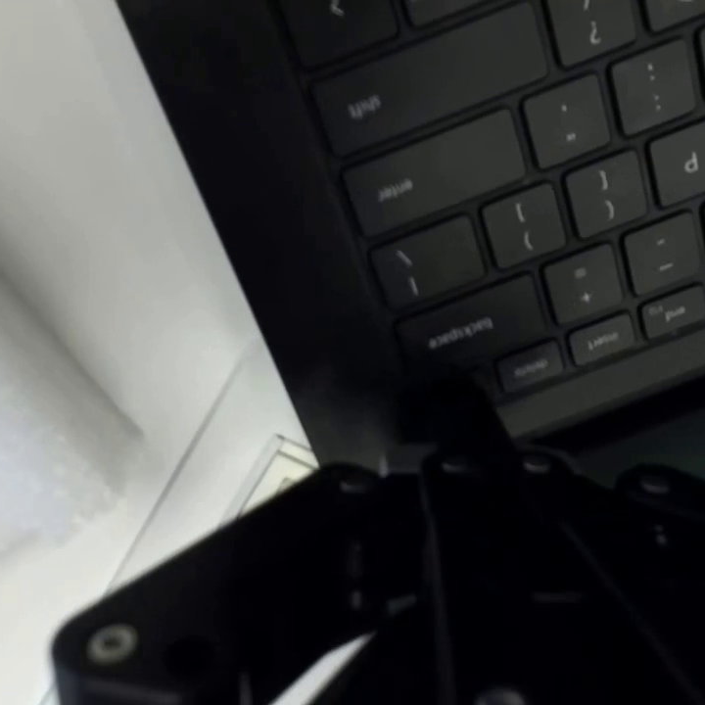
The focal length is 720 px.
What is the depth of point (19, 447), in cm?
14.8
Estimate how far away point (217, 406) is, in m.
0.179
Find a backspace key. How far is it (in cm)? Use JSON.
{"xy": [468, 324], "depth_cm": 16.4}
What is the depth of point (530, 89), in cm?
14.8
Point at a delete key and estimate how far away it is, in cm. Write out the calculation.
Position in the image: (529, 365)
Edges: (499, 379), (561, 355)
Apparent span = sqrt((561 - 499)^2 + (379 - 355)^2) = 66 px
True span: about 1.6 cm
Distance = focal length * true span / apparent span = 720 * 1.6 / 66 = 17.5 cm
